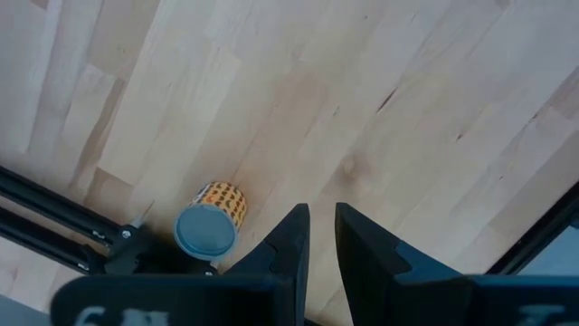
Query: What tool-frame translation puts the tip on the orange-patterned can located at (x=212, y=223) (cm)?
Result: left 9, down 10, forward 16
